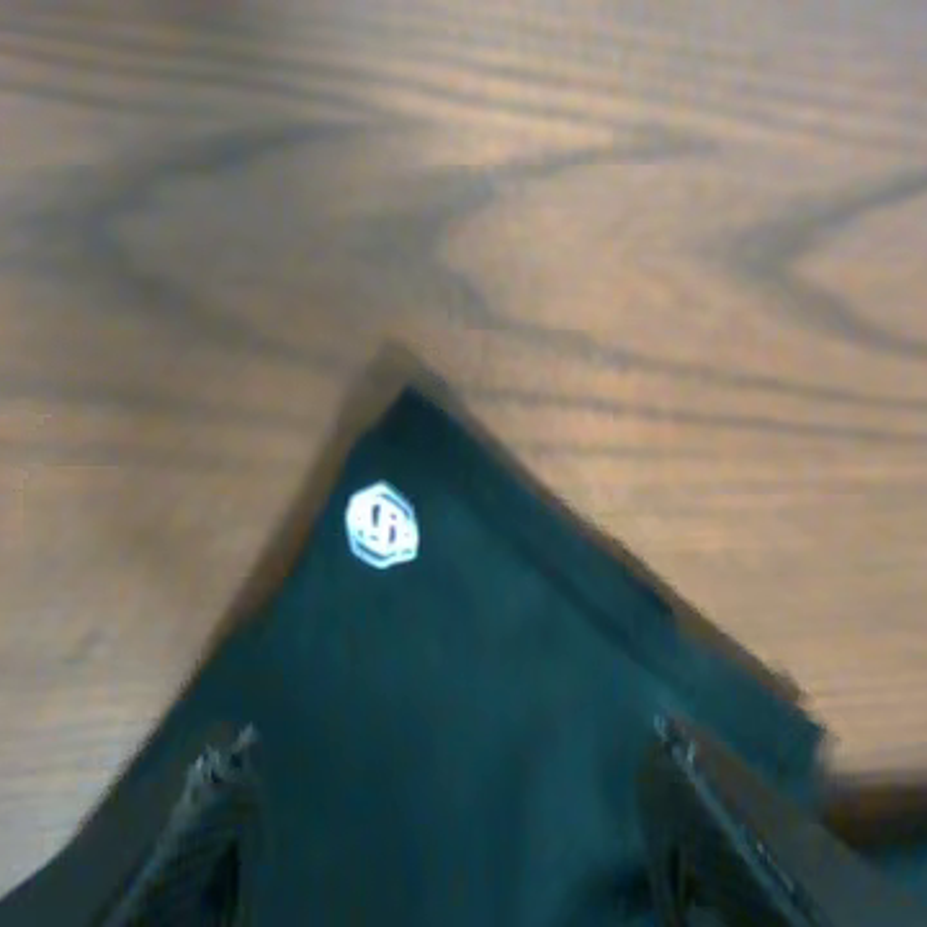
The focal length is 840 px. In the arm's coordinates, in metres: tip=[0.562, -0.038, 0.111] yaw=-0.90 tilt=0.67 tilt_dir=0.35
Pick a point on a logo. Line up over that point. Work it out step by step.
Logo: at (382, 529)
Spot straight below the gripper: (336, 683)
Offset right in the image ≈ 0.010 m
Offset up in the image ≈ 0.037 m
Image right, in the arm's axes = (cos(yaw), sin(yaw)) = (cos(-0.90), sin(-0.90)) = (0.622, -0.783)
Image up, in the arm's axes = (-sin(yaw), cos(yaw)) = (0.783, 0.622)
Move = offset right × image right + offset up × image up = 0.010 × (0.622, -0.783) + 0.037 × (0.783, 0.622) = (0.035, 0.015) m
Goal = tip + move = (0.562, -0.038) + (0.035, 0.015) = (0.597, -0.023) m
Distance to move = √(0.035² + 0.015²) = 0.038 m
Lined up already (within 0.02 m)? 0.038 ≥ 0.02, so no
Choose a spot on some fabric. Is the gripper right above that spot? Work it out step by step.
Fabric: at (444, 681)
Spot straight below the gripper: (336, 683)
Offset right in the image ≈ 0.026 m
Offset up in the image ≈ 0.000 m
Image right, in the arm's axes = (cos(yaw), sin(yaw)) = (cos(-0.90), sin(-0.90)) = (0.622, -0.783)
Image up, in the arm's axes = (-sin(yaw), cos(yaw)) = (0.783, 0.622)
Move = offset right × image right + offset up × image up = 0.026 × (0.622, -0.783) + 0.000 × (0.783, 0.622) = (0.016, -0.020) m
Goal = tip + move = (0.562, -0.038) + (0.016, -0.020) = (0.578, -0.058) m
Distance to move = √(0.016² + (-0.020)²) = 0.026 m
Lined up (within 0.02 m)? 0.026 ≥ 0.02, so no
